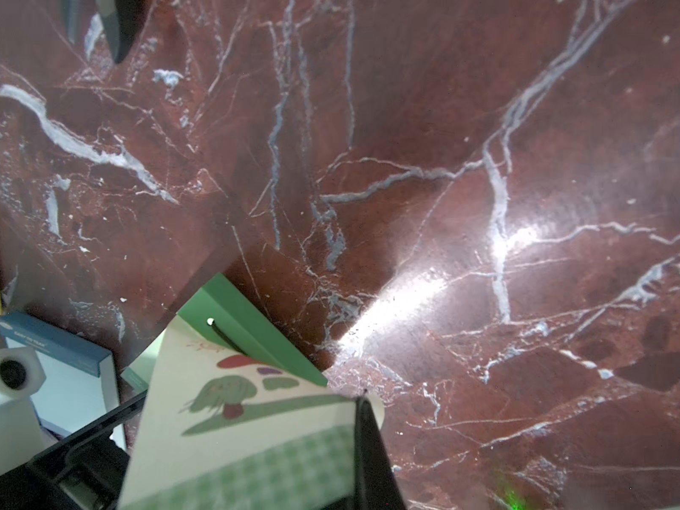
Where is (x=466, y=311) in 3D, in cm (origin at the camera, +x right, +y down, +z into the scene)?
(6.6, 2.7, 14.7)

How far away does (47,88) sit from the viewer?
159 mm

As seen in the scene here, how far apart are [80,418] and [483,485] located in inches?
14.01

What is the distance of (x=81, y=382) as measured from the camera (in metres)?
0.25

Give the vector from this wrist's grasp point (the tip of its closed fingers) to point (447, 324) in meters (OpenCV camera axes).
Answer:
(0.054, -0.014, 0.057)

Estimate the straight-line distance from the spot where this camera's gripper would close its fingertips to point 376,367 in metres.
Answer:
0.09

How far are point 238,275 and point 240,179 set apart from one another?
0.06 meters

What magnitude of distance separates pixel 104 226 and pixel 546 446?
30.4 cm

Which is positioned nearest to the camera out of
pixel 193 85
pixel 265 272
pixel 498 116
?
pixel 498 116

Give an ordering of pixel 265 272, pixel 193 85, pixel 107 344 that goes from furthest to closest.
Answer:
pixel 107 344 > pixel 265 272 > pixel 193 85

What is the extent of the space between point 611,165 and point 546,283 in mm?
52

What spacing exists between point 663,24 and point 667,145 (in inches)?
1.47

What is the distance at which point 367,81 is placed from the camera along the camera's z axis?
117 mm

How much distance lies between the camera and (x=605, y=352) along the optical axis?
0.447 ft

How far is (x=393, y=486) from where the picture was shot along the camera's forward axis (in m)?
0.06

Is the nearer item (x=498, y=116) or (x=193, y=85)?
(x=498, y=116)

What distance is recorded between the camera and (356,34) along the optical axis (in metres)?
0.11

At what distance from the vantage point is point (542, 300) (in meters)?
0.13

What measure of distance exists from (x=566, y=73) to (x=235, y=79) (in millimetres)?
133

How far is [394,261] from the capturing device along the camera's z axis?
0.15 metres

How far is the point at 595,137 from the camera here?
103 mm

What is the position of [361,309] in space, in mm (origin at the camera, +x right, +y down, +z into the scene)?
(12, 29, 164)

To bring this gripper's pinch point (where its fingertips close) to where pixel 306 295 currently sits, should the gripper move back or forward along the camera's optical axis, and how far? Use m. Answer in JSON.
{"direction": "forward", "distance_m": 0.075}

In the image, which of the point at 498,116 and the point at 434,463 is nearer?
the point at 498,116

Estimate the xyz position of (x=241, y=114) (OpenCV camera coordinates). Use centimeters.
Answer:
(-4.6, -6.2, 13.7)

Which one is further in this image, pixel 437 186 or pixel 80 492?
pixel 80 492

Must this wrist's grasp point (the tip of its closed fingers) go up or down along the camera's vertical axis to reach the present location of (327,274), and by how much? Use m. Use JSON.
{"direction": "up", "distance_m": 0.039}
